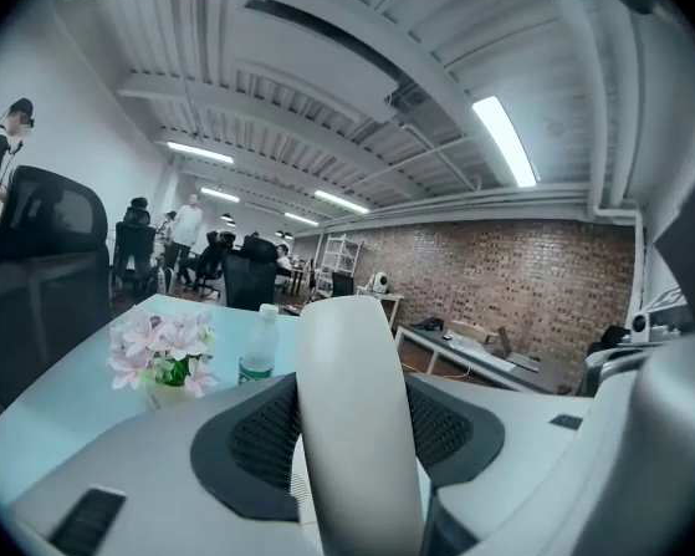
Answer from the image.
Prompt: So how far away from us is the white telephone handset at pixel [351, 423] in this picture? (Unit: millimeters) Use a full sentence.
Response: The white telephone handset at pixel [351, 423] has a depth from the camera of 71 millimeters.

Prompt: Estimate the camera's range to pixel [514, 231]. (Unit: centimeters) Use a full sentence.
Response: From the viewpoint of this photo, pixel [514, 231] is 241 centimeters away.

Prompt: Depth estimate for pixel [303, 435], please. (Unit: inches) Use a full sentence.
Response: The estimated depth of pixel [303, 435] from the camera is 3 inches.

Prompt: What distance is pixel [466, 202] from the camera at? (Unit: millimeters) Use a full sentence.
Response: The estimated depth of pixel [466, 202] from the camera is 2699 millimeters.

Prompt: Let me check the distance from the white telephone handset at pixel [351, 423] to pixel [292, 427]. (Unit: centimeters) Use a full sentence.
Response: The 3D distance between the white telephone handset at pixel [351, 423] and pixel [292, 427] comes to 3 centimeters.

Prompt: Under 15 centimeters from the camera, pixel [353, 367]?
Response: yes

